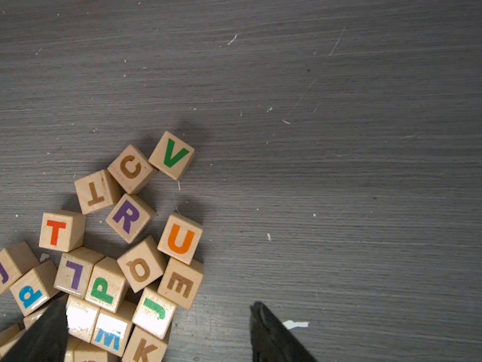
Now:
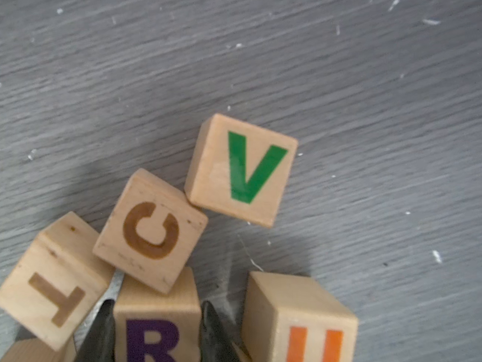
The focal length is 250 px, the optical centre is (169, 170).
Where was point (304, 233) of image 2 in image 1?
[204, 203]
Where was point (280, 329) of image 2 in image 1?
[169, 223]
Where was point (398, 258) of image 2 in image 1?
[248, 230]
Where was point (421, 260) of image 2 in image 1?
[260, 236]
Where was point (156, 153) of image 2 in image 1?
[147, 145]
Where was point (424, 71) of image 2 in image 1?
[278, 143]
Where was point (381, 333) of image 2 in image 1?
[231, 268]
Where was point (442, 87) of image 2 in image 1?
[285, 153]
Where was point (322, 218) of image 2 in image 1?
[214, 198]
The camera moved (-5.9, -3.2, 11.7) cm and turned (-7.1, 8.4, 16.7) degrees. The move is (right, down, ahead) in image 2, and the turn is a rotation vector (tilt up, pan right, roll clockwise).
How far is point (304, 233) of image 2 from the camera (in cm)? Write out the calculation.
Same point in image 1: (204, 203)
Lens distortion: small
Corrected for the turn = (204, 203) rotated by (7.1, -8.4, -16.7) degrees = (171, 166)
Disparity in x = 171 - 304 = -133 px
Pixels from centre = 171 - 169 = 2 px
Depth = (focal length * move right - pixels from centre * move ahead) / disparity = (250 * (-5.9) - 2 * 11.7) / (-133) = (-1475 - 23.4) / (-133) = -1498.4 / (-133) = 11.3 cm
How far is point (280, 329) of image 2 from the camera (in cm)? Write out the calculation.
Same point in image 1: (169, 223)
Lens distortion: small, but non-square pixels can throw off triangulation
Depth by eye ~ 8.4 cm
